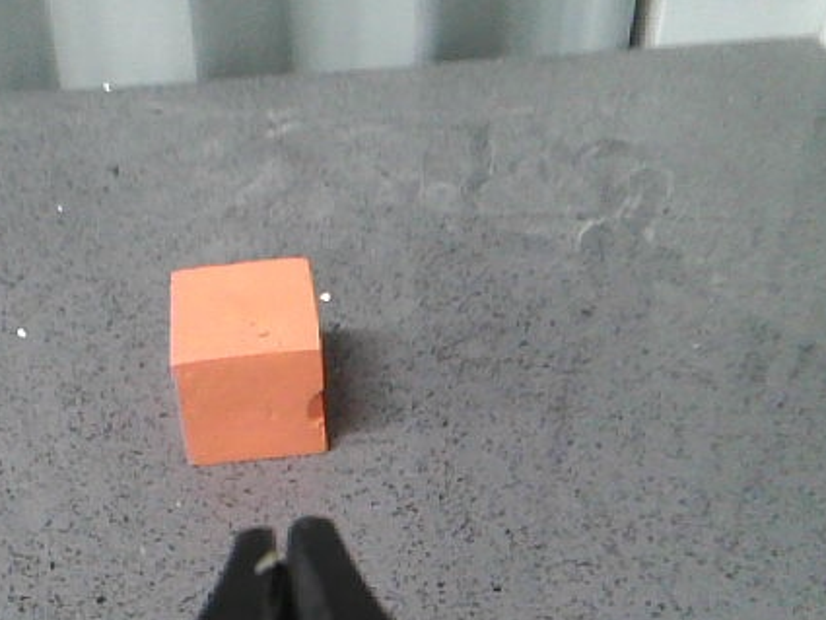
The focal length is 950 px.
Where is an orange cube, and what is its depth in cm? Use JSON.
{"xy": [245, 339], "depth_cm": 37.5}
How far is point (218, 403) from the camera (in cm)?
38.4
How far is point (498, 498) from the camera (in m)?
0.387
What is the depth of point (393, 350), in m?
0.454
